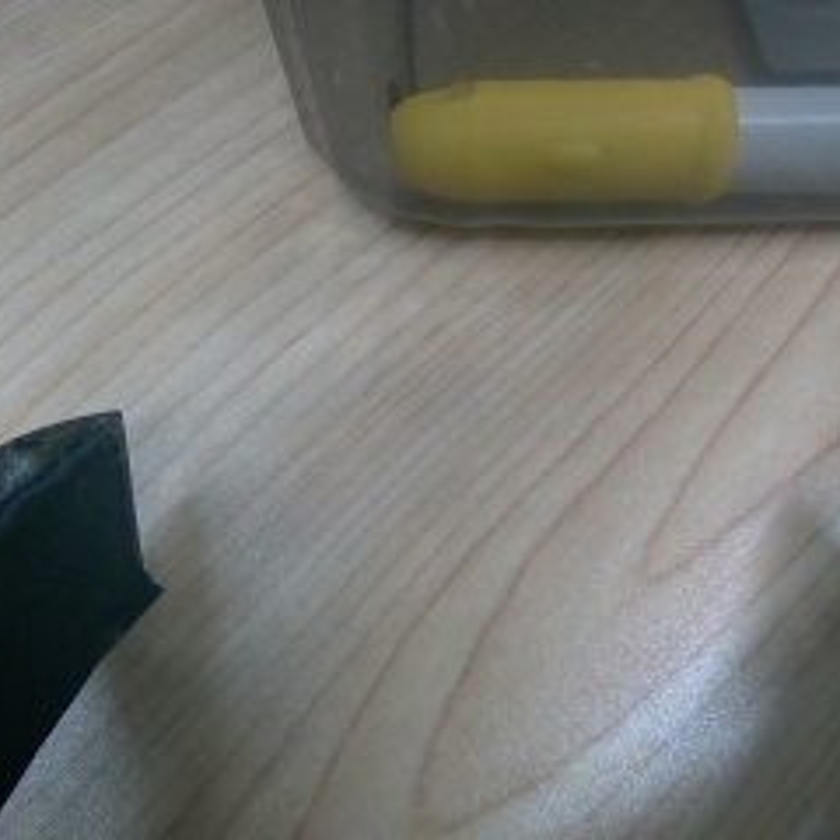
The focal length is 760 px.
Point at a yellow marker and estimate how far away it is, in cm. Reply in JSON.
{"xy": [621, 138], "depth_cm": 10.2}
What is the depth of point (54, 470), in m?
0.070
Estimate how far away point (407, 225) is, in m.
0.121
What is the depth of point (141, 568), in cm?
9.2
